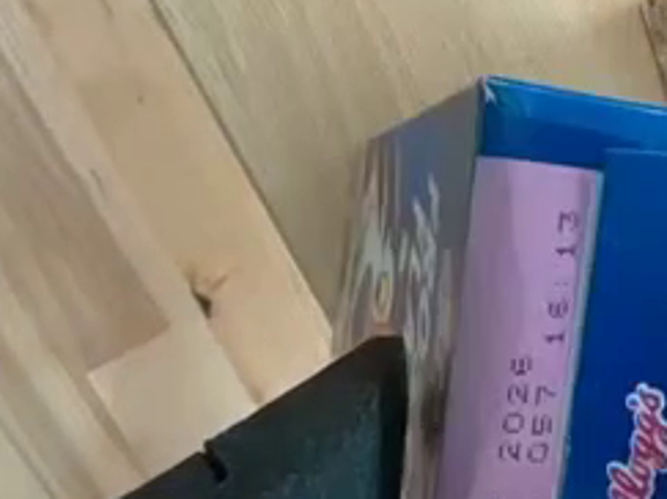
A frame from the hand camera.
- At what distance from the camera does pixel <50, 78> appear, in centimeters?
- Pixel <50, 78> sits about 33.9 cm away.
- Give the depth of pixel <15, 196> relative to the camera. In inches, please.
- I'd say 13.4 in.
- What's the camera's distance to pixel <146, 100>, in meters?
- I'd estimate 0.345 m.
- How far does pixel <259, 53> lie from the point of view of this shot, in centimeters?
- It's 20.3 cm away.
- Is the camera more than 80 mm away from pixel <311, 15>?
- Yes
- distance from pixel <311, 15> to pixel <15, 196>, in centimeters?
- Around 17.4 cm, point to point.
